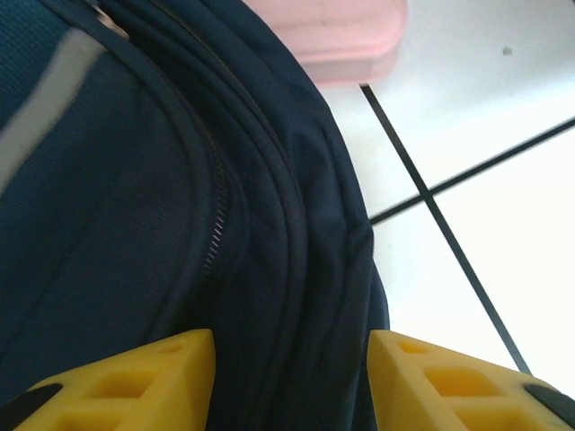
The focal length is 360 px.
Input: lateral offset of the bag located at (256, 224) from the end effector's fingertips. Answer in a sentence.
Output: The left/right displacement of the bag located at (256, 224) relative to the tool tip is 0.4 inches to the left.
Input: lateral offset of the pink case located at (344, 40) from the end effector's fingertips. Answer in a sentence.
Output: The left/right displacement of the pink case located at (344, 40) relative to the tool tip is 0.9 inches to the right.
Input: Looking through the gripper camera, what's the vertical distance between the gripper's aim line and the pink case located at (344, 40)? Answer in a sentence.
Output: On the wrist cam picture, the pink case located at (344, 40) is away from where the fingers aim, vertically, by 2.9 inches up.
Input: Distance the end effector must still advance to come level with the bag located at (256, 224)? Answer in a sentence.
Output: In the pointing direction, the distance still to close between the jaws and the bag located at (256, 224) is 1.3 inches.
